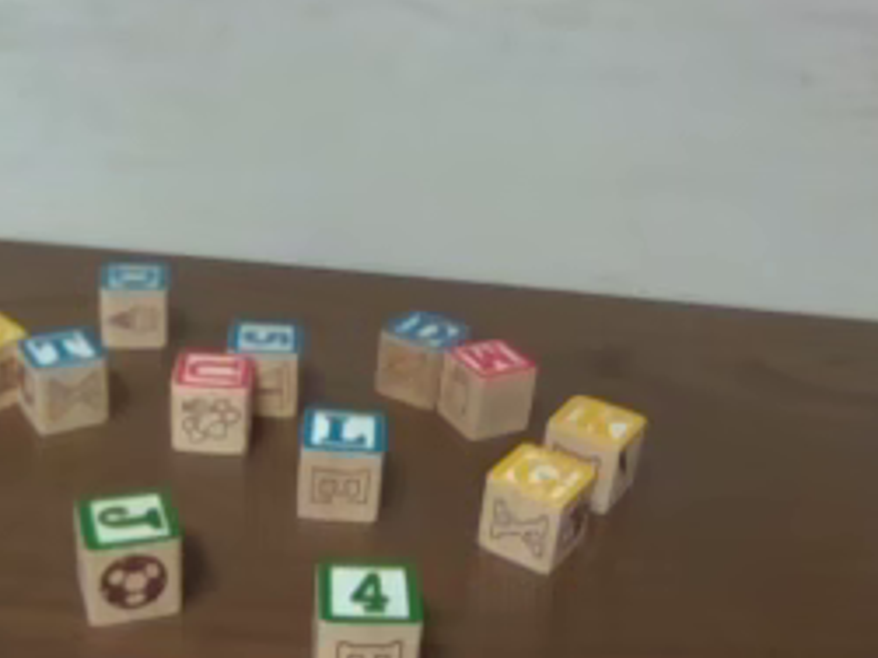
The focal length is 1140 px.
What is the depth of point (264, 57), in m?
0.571
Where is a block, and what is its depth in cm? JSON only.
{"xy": [365, 593], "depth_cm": 33.9}
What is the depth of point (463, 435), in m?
0.480
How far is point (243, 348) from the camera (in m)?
0.469
